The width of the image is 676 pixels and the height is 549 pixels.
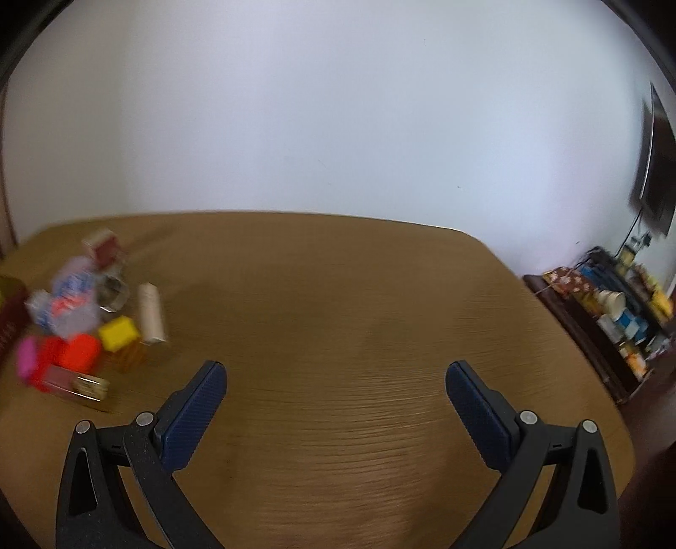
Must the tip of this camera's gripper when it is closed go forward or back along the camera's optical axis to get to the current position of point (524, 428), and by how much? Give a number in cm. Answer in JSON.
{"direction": "back", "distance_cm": 7.6}

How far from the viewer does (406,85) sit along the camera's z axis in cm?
37.3

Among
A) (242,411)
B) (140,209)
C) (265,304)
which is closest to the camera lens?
(242,411)

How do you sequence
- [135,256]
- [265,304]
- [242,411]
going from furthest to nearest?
1. [135,256]
2. [265,304]
3. [242,411]

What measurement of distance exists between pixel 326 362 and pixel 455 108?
53.6 cm

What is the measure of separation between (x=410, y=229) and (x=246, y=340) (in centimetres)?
37.5

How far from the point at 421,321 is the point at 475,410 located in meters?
0.19

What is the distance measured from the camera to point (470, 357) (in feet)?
0.73

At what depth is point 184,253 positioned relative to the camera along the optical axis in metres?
0.32

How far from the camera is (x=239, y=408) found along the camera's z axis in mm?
159

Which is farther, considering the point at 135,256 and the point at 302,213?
the point at 302,213

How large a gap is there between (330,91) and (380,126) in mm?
118

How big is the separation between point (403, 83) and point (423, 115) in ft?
0.25

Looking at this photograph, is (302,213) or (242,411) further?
(302,213)

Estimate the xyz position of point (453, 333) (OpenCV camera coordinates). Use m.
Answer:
(0.121, 0.051, 0.246)

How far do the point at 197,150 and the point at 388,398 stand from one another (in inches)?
20.02

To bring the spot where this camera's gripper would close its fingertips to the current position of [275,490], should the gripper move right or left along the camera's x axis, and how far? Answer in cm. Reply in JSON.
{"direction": "left", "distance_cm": 3.8}

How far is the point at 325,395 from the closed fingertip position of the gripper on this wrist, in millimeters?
68

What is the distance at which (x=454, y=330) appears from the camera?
0.25 m

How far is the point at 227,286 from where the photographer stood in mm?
271

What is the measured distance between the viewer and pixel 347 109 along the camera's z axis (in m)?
0.40

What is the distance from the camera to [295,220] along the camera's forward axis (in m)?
0.45

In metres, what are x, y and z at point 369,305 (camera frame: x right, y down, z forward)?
(0.035, 0.022, 0.273)

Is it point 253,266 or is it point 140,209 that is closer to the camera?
point 253,266

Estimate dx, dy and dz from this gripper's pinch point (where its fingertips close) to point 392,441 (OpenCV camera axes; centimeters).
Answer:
(3.7, 7.0, 2.1)

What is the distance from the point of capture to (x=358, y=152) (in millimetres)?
445

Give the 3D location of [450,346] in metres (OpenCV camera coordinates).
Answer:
(0.111, 0.060, 0.230)
